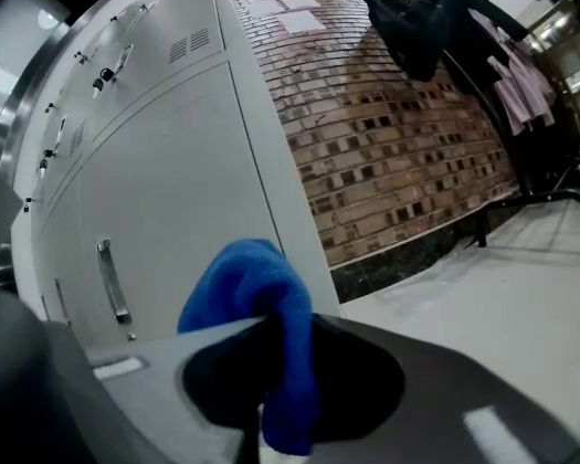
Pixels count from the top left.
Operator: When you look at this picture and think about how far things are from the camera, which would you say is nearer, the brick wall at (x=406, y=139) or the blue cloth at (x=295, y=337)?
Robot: The blue cloth.
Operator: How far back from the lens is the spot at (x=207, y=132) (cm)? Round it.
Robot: Roughly 14 centimetres.
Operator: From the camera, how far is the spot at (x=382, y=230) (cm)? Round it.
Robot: Roughly 54 centimetres.
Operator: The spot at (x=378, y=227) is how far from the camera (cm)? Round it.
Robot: Roughly 54 centimetres.
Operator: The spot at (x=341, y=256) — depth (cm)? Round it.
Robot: Roughly 55 centimetres.
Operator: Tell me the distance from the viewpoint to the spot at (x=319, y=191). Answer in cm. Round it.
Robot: Roughly 56 centimetres.
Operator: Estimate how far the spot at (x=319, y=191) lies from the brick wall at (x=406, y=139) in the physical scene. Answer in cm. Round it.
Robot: Roughly 43 centimetres.
